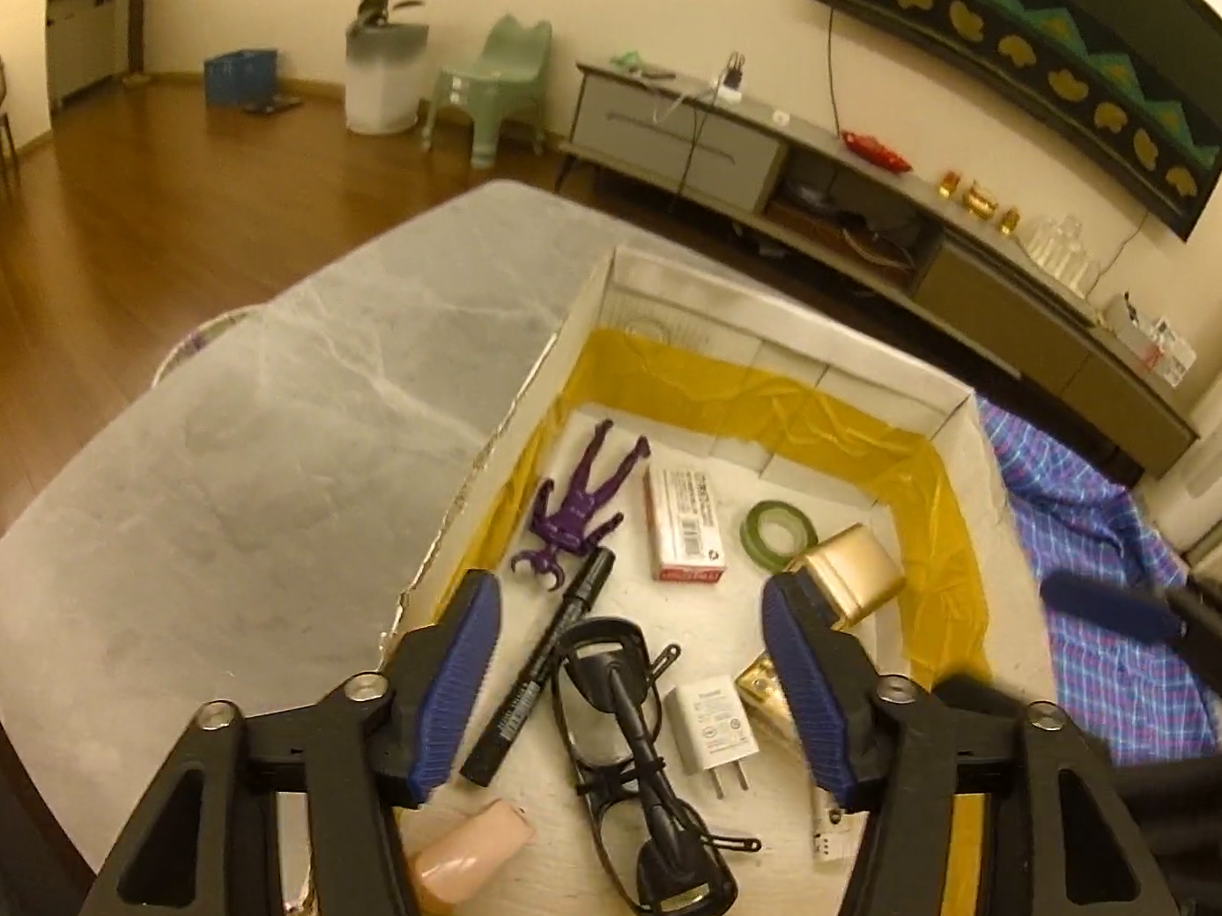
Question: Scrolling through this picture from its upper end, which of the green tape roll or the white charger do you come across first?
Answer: the green tape roll

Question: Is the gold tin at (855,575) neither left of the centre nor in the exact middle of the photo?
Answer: yes

